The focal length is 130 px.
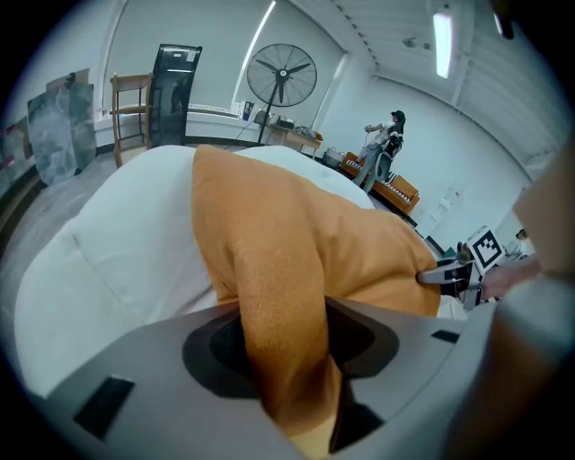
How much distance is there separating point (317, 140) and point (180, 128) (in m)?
1.99

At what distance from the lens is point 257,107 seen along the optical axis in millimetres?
1583

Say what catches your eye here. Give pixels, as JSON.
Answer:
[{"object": "orange fabric", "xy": [284, 359]}]

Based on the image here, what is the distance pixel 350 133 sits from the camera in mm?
2791

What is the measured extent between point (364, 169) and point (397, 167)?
1267 millimetres

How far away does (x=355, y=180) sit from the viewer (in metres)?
2.18

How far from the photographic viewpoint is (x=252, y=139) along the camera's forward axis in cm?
188.2

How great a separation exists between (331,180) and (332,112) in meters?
3.19

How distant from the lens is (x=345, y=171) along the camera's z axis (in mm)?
2742

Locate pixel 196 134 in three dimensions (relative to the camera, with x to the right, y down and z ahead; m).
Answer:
(-1.194, -1.272, 1.327)

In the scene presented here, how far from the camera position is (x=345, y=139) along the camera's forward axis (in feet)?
9.60

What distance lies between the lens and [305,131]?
193.7 centimetres

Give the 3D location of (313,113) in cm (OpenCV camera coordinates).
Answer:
(51.5, -247.9, 227.0)

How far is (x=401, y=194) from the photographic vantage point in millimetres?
2028

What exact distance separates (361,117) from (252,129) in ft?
9.03
